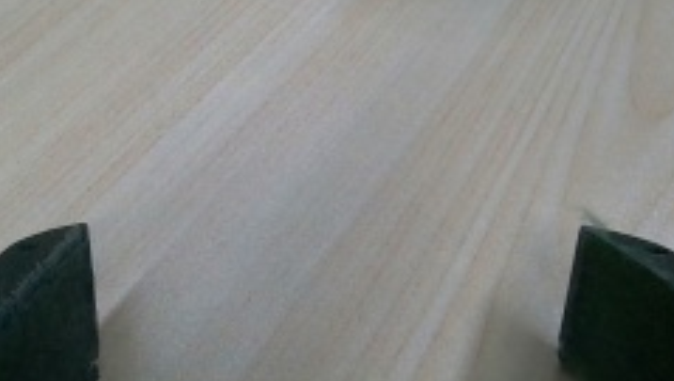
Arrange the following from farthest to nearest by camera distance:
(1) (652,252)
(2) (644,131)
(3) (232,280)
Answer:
(2) (644,131) → (3) (232,280) → (1) (652,252)

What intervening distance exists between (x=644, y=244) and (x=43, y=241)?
78mm

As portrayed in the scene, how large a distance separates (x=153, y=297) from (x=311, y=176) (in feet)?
0.12

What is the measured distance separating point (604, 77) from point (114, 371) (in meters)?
0.12

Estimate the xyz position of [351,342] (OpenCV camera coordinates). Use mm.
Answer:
(2, 26, 102)

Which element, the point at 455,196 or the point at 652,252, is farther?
the point at 455,196

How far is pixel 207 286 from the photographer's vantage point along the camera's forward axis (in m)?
0.10

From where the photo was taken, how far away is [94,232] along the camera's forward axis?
10.9cm

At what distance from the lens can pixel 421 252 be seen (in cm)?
11.3

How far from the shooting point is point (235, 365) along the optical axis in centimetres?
9.9

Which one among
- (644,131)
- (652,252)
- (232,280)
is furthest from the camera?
(644,131)

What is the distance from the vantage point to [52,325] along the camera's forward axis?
7.2 centimetres

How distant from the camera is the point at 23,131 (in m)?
0.12

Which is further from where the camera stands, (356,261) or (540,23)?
(540,23)

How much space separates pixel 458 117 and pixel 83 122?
0.253 ft

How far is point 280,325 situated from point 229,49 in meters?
0.06

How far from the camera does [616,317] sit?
8.0 cm

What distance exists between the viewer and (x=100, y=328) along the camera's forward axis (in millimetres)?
99

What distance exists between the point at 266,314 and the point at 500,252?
0.04 metres

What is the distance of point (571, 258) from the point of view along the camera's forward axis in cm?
11.5

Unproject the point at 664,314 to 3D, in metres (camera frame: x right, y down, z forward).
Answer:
(0.036, 0.014, 0.072)

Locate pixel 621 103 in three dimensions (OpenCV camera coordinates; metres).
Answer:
(0.059, -0.018, 0.136)
